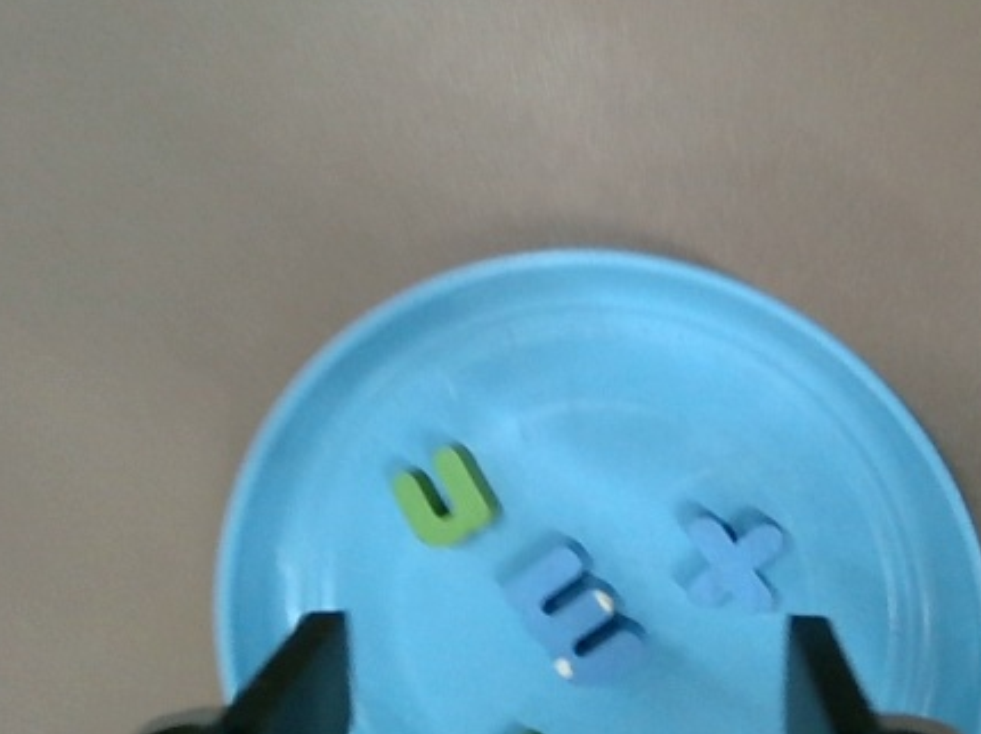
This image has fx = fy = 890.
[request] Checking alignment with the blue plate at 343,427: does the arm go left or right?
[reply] left
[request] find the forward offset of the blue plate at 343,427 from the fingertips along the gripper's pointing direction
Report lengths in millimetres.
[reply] roughly 79 millimetres
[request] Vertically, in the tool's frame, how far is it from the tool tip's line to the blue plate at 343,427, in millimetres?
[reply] up 32 millimetres
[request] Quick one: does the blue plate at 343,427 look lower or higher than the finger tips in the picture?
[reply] higher
